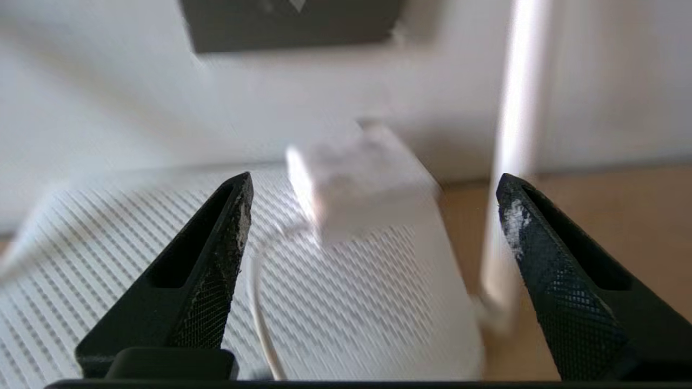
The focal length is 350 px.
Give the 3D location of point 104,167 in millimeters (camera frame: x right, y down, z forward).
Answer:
(-140, -18, 201)

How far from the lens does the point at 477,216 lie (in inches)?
9.90

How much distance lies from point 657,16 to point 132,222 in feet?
1.20

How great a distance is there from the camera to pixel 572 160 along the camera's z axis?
293 mm

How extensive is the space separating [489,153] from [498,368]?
0.17m

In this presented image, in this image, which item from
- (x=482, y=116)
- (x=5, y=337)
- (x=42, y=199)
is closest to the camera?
(x=5, y=337)

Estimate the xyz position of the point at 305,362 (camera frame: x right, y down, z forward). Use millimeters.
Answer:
(-18, 74, 157)

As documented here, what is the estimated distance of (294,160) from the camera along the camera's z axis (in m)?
0.23

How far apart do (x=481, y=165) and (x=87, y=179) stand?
0.28 meters

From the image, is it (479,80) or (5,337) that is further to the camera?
(479,80)

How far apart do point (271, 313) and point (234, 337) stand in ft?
0.06

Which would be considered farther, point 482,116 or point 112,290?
point 482,116

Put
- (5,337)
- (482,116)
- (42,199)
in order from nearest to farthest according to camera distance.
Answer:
(5,337), (42,199), (482,116)

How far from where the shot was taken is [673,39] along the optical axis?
0.839 feet

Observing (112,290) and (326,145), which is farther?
(326,145)

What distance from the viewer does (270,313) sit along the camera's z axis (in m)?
0.17

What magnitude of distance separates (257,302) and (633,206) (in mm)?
278

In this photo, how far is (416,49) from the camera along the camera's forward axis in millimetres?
204

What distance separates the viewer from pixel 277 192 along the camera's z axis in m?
0.22

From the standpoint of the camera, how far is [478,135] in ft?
0.87

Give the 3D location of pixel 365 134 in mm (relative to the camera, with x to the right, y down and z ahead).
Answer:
(13, -43, 235)

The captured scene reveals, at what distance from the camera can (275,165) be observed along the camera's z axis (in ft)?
0.76

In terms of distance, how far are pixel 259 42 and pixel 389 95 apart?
0.09 m
